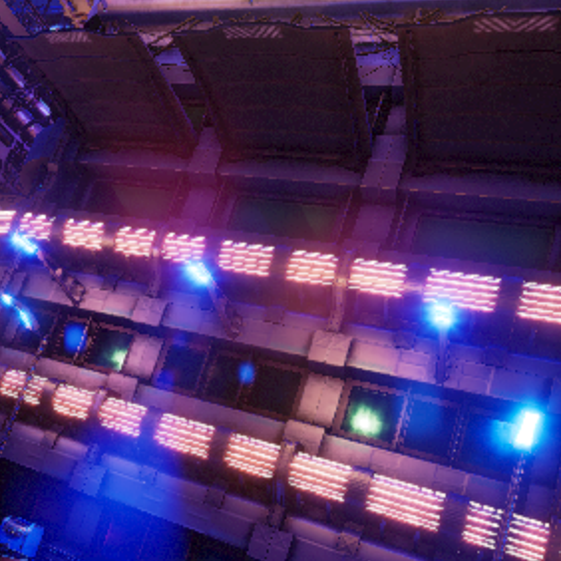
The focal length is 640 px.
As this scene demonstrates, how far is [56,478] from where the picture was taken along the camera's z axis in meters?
15.5

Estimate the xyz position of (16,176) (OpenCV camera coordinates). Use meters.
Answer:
(-13.20, -5.16, 30.75)

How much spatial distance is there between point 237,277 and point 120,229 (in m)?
3.70

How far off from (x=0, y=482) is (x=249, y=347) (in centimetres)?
805

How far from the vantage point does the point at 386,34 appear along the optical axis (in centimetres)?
1865

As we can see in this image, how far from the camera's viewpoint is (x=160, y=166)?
62.7 feet

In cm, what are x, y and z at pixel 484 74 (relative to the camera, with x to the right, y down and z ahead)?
(385, -394, 1407)

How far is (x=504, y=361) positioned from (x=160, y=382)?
27.0ft

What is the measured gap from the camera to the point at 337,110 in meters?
16.2

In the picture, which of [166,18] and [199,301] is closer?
[199,301]

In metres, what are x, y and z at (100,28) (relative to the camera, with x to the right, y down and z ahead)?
(-6.42, -8.66, 22.65)

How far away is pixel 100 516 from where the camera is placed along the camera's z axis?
15224mm

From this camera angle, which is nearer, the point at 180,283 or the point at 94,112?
the point at 180,283

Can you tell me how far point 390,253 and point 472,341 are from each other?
9.23ft

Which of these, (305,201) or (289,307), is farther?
(305,201)

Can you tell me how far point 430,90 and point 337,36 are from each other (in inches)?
95.6

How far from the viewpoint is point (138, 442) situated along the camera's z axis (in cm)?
1519

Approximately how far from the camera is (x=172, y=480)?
14777 millimetres

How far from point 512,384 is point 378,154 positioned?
662cm

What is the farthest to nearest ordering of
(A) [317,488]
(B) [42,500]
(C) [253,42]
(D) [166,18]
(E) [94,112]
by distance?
(D) [166,18] → (E) [94,112] → (B) [42,500] → (C) [253,42] → (A) [317,488]

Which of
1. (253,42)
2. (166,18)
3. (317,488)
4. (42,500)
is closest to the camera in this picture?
(317,488)

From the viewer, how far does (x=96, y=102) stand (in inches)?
726

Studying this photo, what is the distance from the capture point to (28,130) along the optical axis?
30.9 meters
